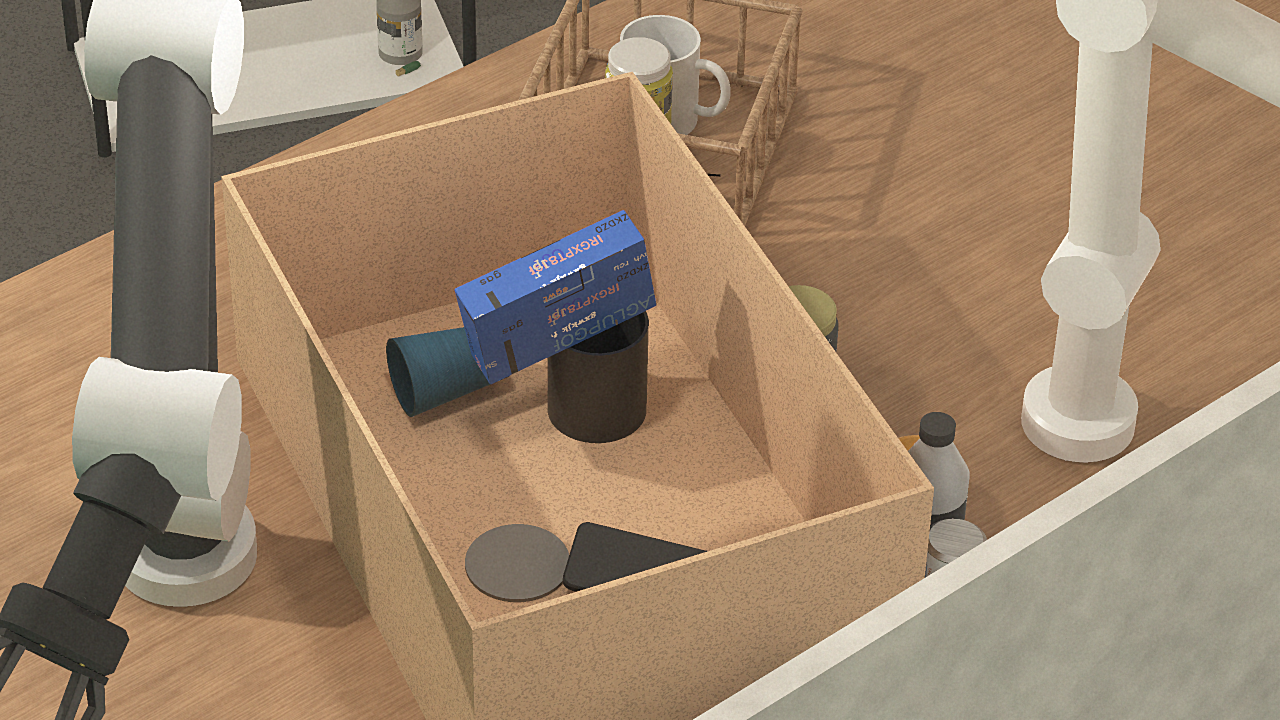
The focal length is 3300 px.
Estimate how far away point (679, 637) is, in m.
2.643
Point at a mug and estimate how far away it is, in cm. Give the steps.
Position in the image: (601, 384)
Opposite edges: (547, 377), (646, 377)
Size in the image = 646 - 547 = 99 px
Actual size ≈ 8.9 cm
Distance = focal length * actual size / size in the image = 3300 * 8.9 / 99 = 296.7 cm
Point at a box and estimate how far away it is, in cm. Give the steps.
Position in the image: (556, 296)
Opposite edges: (467, 339), (646, 255)
Size in the image = sqrt((646 - 467)^2 + (339 - 255)^2) = 198 px
Actual size ≈ 17.4 cm
Distance = focal length * actual size / size in the image = 3300 * 17.4 / 198 = 290.0 cm
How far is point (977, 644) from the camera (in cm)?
211.8
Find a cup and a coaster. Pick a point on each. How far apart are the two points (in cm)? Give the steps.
Cup: pixel (432, 369), depth ≈ 298.3 cm
Coaster: pixel (516, 563), depth ≈ 288.3 cm
Offset across the image ≈ 18.7 cm
Depth offset = 298.3 - 288.3 = 10.0 cm
Total distance = sqrt(offset across the image^2 + depth offset^2) = sqrt(18.7^2 + 10.0^2) = 21.2 cm
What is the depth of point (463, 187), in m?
3.056
